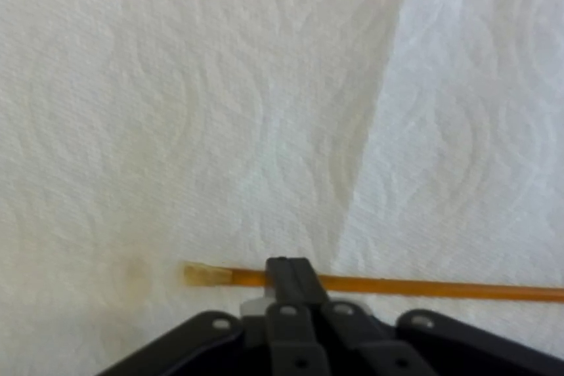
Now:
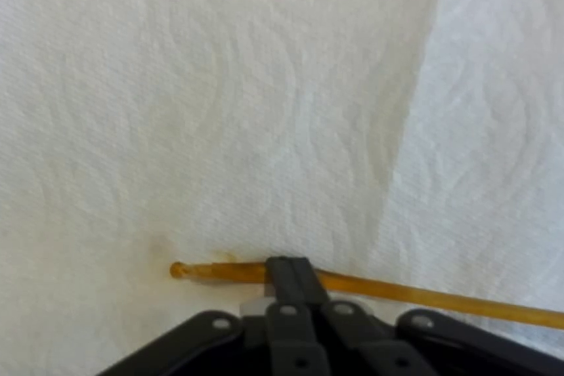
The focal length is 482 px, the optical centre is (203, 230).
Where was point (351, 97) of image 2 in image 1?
[315, 123]
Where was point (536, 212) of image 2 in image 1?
[481, 223]
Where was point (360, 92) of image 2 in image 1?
[323, 118]
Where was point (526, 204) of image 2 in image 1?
[472, 216]
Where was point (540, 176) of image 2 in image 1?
[484, 191]
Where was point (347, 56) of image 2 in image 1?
[310, 84]
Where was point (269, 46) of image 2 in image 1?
[236, 75]
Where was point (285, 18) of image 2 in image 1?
[251, 48]
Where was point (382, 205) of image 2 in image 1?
[344, 221]
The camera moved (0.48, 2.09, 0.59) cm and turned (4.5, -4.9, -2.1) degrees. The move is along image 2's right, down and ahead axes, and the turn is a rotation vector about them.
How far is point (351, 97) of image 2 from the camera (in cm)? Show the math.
In image 1: (315, 123)
Lens distortion: small
Corrected for the turn = (315, 123) rotated by (-4.5, 4.9, 2.1) degrees = (361, 165)
Parallax in y = 165 − 97 = 68 px
Pixels from centre = 165 − 230 = -65 px
Depth = (focal length × move down − pixels from centre × move ahead) / parallax = (482 × 2.09 − (-65) × 0.59) / 68 = (1007.38 − (-38.35)) / 68 = 1045.73 / 68 = 15.4 cm
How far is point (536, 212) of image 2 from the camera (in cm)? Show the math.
In image 1: (481, 223)
Lens distortion: small
Corrected for the turn = (481, 223) rotated by (-4.5, 4.9, 2.1) degrees = (539, 273)
Parallax in y = 273 − 212 = 61 px
Pixels from centre = 273 − 230 = 43 px
Depth = (focal length × move down − pixels from centre × move ahead) / parallax = (482 × 2.09 − 43 × 0.59) / 61 = (1007.38 − 25.37) / 61 = 982.01 / 61 = 16.1 cm
